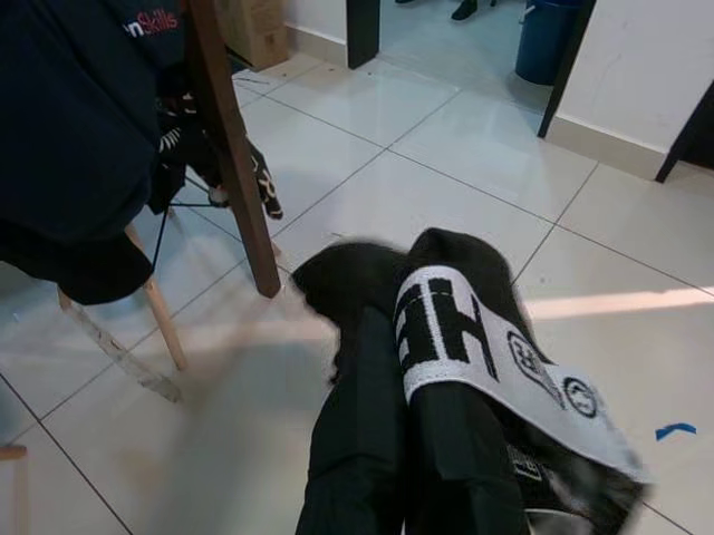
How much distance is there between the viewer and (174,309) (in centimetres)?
100.3

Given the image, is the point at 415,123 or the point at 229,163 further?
the point at 415,123

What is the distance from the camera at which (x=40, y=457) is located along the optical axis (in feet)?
2.65

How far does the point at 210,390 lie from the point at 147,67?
62.0cm

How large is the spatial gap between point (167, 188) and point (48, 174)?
0.25 meters

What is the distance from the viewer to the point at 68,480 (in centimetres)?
78.7

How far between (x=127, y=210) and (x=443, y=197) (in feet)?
2.98

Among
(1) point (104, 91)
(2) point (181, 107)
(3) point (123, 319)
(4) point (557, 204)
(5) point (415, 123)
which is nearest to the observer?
(1) point (104, 91)

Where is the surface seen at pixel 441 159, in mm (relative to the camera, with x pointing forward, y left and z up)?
(1356, -237, 320)

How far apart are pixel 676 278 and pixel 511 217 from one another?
1.336 ft

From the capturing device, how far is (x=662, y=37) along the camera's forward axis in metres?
1.09

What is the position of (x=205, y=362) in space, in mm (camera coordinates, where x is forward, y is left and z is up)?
(923, 322, -199)

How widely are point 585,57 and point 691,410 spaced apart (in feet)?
3.00

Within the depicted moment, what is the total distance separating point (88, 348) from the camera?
0.94 m

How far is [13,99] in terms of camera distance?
37.7 centimetres

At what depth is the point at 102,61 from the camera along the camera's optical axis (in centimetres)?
42.9

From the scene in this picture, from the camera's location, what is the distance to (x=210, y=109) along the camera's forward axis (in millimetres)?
677

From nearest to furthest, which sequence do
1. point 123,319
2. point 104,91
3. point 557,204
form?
point 104,91 → point 123,319 → point 557,204

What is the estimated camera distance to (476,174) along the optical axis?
131.1 centimetres

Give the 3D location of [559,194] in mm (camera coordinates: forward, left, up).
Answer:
(1259, -551, 201)

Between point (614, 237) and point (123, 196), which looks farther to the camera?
point (614, 237)

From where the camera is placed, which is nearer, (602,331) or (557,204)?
(602,331)

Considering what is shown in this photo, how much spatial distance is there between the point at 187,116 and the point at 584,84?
109.2cm
